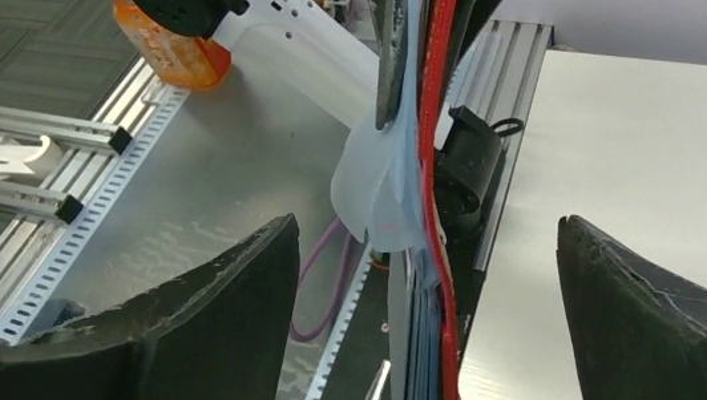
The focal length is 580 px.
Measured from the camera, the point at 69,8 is 100.2 inches away.
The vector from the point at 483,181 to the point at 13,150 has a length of 26.0 inches.
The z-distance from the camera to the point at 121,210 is 29.2 inches.
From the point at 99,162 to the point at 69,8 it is 82.3 inches.
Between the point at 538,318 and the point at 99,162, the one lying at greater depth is the point at 99,162.
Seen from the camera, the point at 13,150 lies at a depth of 32.7 inches.
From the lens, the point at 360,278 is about 23.6 inches away.
